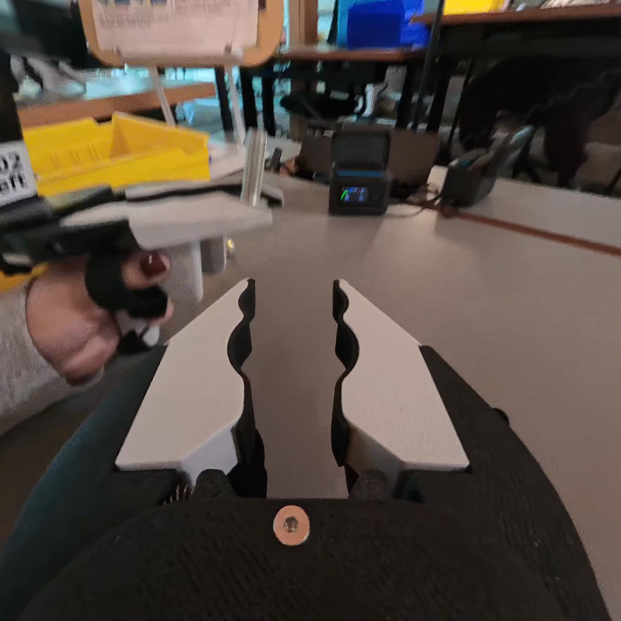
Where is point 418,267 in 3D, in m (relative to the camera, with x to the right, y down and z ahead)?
(0.110, -0.043, 0.326)

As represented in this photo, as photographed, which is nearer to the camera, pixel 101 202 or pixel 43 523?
pixel 43 523

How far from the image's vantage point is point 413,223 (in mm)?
400

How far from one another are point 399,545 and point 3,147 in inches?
9.86

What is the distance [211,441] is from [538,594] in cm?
5.8

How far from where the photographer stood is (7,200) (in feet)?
0.572

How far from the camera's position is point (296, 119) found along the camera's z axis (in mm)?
2485

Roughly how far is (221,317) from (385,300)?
207 millimetres

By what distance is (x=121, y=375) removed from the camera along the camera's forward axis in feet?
0.726

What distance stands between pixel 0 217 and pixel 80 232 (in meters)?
0.066

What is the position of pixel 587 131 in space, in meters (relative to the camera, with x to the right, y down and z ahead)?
(1.208, -0.781, 1.426)

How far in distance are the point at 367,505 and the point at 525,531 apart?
2.7cm

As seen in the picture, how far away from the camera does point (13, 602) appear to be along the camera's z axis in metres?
0.043

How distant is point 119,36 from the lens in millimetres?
488

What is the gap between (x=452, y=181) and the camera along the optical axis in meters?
0.424

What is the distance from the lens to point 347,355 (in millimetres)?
106

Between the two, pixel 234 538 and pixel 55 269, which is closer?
pixel 234 538

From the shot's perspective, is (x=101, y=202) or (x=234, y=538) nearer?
(x=234, y=538)

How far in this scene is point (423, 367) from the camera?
8.8 cm

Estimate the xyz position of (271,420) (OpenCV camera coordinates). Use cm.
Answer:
(-2.6, 7.1, 19.9)

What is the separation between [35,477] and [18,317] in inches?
3.59
